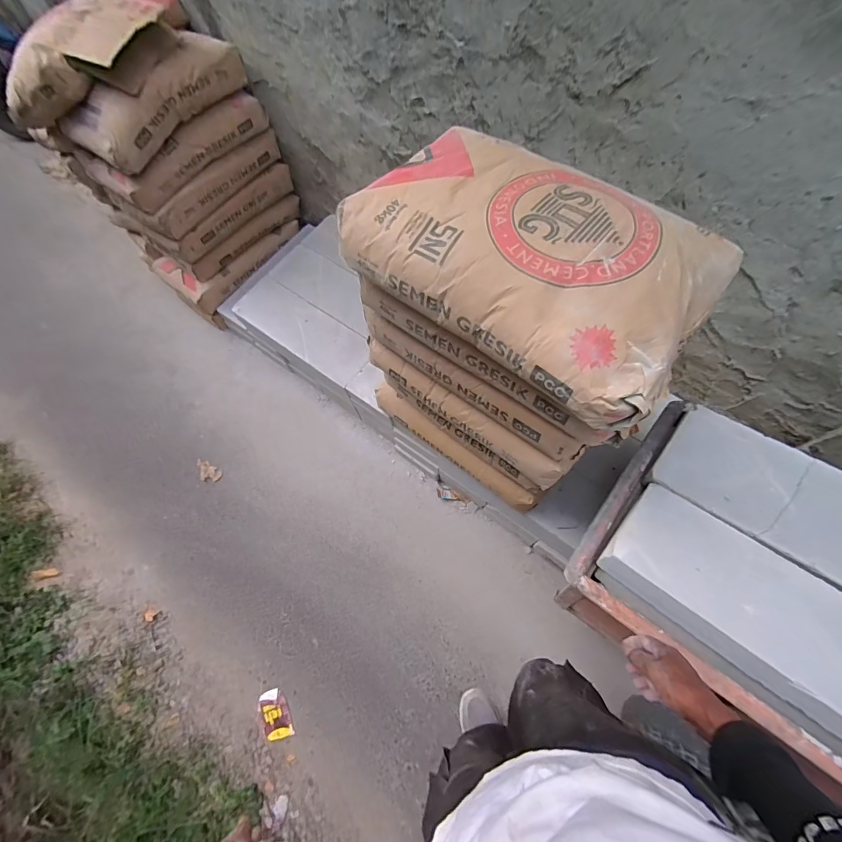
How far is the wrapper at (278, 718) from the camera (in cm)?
128.9
